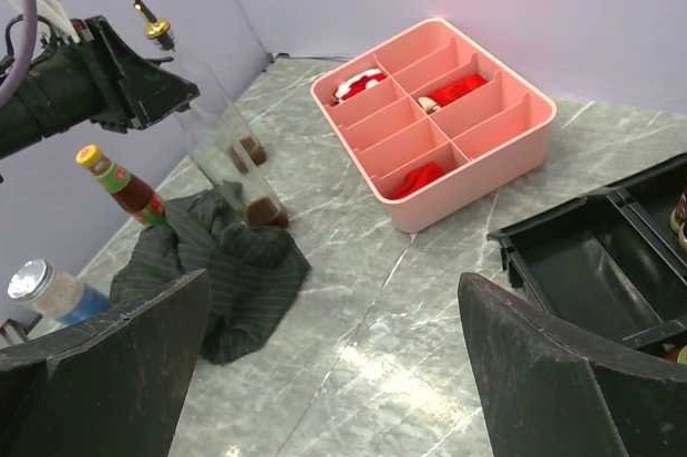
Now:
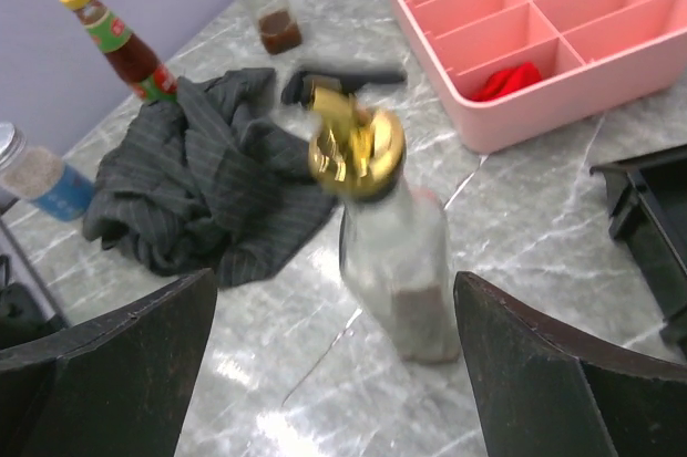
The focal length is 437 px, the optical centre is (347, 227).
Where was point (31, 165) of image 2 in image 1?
[59, 290]
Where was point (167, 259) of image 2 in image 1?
hidden
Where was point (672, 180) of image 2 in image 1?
[546, 237]
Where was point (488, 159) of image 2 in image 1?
[416, 237]
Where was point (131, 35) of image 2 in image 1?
[131, 177]
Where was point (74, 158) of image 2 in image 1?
[87, 277]
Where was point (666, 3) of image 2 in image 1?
[522, 109]
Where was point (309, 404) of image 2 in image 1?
[297, 454]
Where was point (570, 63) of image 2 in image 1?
[461, 160]
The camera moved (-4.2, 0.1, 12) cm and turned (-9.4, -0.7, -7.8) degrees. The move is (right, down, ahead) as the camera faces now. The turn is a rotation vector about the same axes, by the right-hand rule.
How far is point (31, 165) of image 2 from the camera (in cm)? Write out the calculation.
In image 1: (59, 290)
Lens distortion: small
With the camera's turn undone = (59, 290) rotated by (9.4, 0.7, 7.8) degrees = (66, 179)
Parallax in x = 66 − 31 = 35 px
Pixels from centre = 66 − 347 = -281 px
Depth = (focal length × move right − pixels from centre × move ahead) / parallax = (437 × (-4.2) − (-281) × 12) / 35 = (-1835.4 − (-3372)) / 35 = 1536.6 / 35 = 43.9 cm
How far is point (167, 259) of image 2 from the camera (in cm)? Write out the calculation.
In image 1: hidden, so can't triangulate
Depth by eye ≈ 42.3 cm
